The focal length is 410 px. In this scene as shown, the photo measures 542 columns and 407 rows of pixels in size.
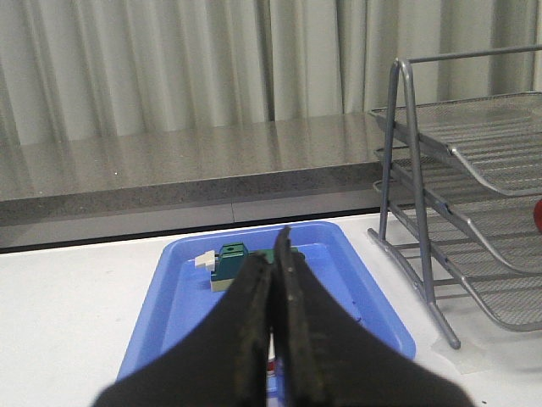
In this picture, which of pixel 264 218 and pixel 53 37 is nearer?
pixel 264 218

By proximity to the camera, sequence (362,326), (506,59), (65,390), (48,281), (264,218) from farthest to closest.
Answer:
(506,59)
(264,218)
(48,281)
(65,390)
(362,326)

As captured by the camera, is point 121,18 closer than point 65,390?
No

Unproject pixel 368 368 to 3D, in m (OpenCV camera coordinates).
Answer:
(0.016, 0.029, 0.067)

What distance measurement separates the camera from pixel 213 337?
3.02 inches

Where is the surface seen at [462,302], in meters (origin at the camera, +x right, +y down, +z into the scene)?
(0.215, 0.133, 0.472)

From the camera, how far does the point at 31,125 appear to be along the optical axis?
1.295 m

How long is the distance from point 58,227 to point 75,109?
0.679 metres

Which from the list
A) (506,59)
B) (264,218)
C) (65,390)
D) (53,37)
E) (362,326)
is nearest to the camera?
(362,326)

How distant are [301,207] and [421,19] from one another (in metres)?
0.914

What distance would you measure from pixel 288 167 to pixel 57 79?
888 millimetres

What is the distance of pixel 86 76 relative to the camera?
4.227 ft

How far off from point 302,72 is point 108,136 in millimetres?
652

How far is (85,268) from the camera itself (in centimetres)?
64.4

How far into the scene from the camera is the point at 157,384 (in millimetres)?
62

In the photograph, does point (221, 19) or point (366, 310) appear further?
point (221, 19)

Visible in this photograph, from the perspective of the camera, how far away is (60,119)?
4.345ft

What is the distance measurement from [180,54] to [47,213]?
28.90 inches

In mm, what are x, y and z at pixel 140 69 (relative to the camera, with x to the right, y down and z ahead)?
(-408, -358, 1296)

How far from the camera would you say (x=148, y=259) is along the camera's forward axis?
647mm

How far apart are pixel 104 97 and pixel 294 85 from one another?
59.8 cm

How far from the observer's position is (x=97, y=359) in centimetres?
43.8

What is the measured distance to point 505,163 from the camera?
0.411 meters
